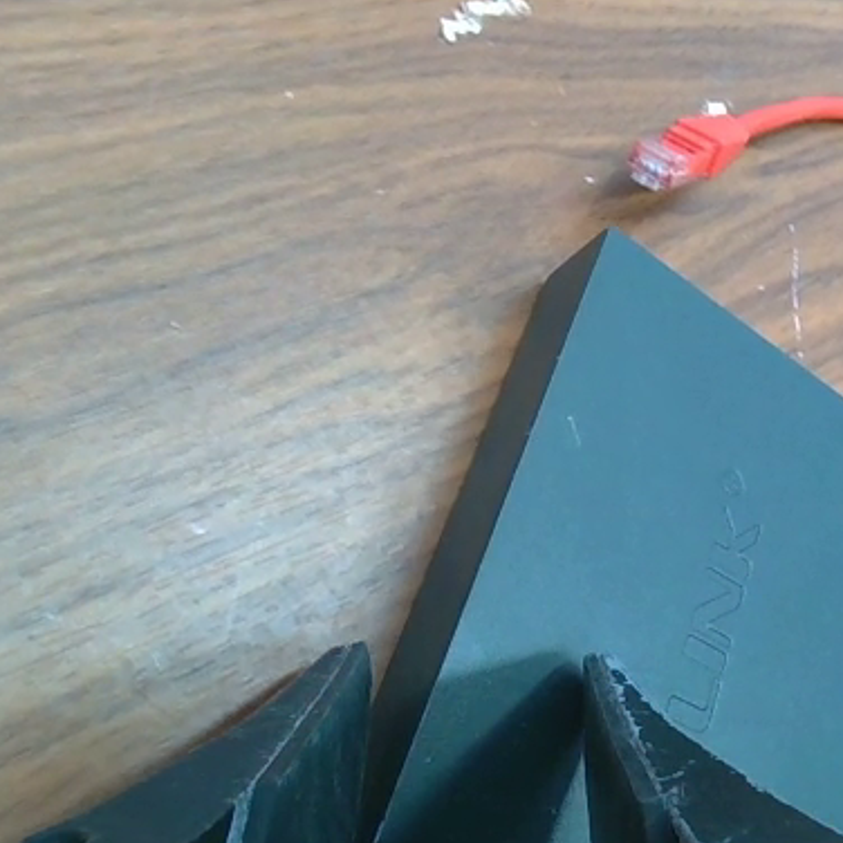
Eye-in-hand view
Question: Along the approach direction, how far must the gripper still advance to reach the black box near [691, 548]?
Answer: 1.0 inches.

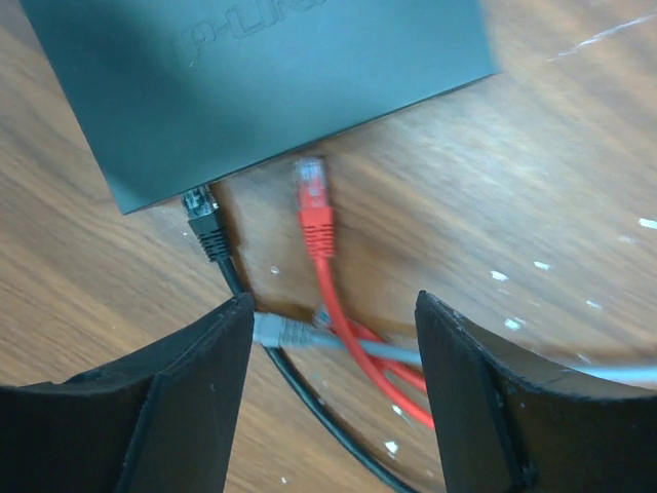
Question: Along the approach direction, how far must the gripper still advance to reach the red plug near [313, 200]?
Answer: 1.8 inches.

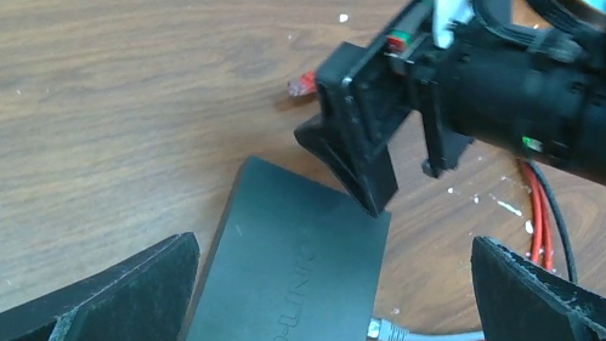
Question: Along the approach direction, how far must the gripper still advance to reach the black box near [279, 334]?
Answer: 0.8 inches.

